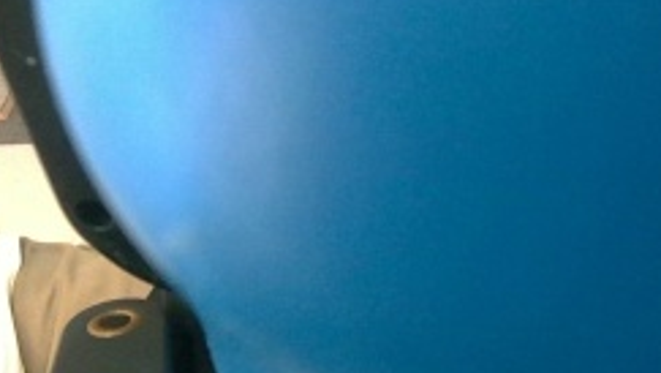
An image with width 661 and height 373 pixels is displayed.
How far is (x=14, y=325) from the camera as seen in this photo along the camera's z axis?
14.89 inches

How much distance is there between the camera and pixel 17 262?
1.331ft

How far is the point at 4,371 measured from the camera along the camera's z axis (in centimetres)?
35.7

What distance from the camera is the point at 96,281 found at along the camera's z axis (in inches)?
15.91

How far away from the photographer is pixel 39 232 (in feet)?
3.51

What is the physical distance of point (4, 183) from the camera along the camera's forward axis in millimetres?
1148

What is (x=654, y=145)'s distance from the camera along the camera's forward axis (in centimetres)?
4.6

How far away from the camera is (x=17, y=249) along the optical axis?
16.42 inches
